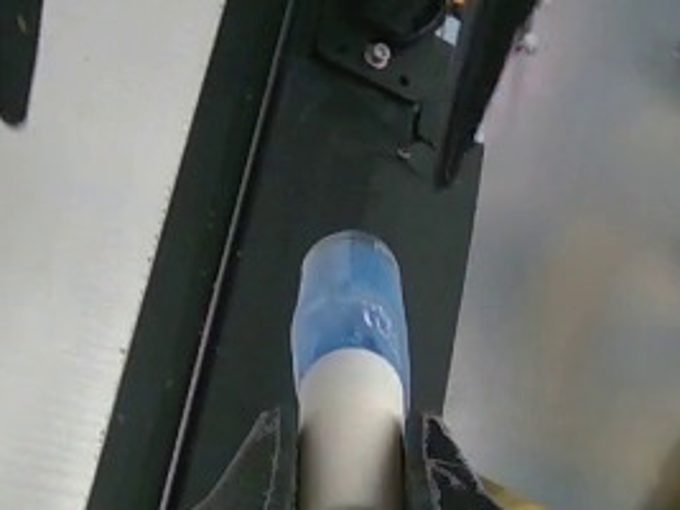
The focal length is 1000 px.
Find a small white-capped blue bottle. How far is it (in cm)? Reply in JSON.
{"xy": [352, 371], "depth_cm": 15.7}
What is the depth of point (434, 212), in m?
0.55
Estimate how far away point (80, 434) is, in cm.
42.3
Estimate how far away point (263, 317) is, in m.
0.48
